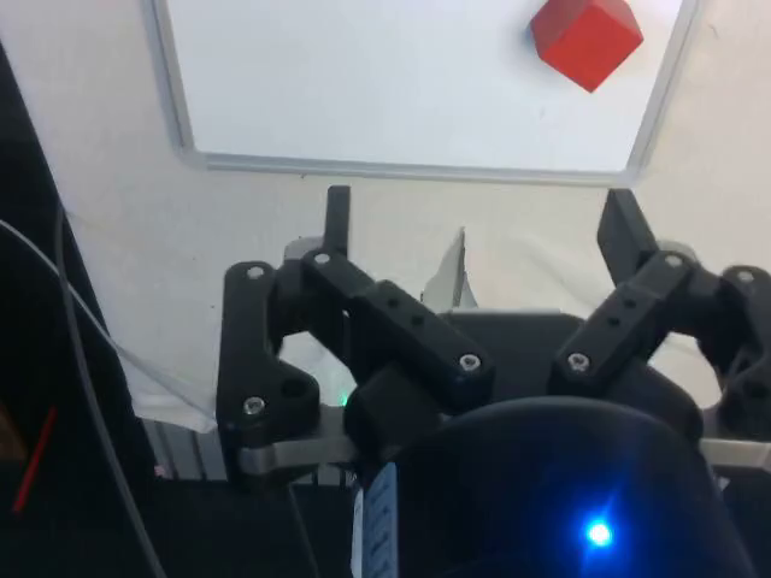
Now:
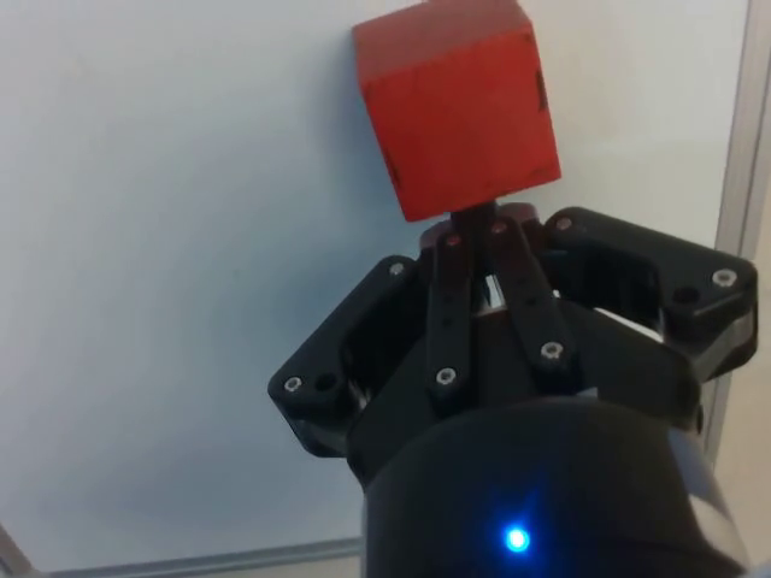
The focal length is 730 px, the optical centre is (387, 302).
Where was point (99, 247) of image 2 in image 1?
out of view
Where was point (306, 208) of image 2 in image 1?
out of view
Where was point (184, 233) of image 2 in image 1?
out of view
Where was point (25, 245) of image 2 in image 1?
out of view
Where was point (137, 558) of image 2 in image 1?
[264, 154]
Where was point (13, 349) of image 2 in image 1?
out of view
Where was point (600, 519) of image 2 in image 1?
on the gripper
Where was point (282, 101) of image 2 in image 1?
out of view
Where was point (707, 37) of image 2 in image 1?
out of view
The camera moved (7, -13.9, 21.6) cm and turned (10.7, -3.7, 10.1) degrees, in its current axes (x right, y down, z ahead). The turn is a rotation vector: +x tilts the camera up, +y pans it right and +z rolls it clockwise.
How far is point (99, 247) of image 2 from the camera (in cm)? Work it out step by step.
Same point in image 1: out of view, so can't triangulate
Estimated depth ≈ 29.3 cm
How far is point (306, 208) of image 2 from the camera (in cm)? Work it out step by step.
Same point in image 1: out of view, so can't triangulate
Estimated depth ≈ 28.7 cm
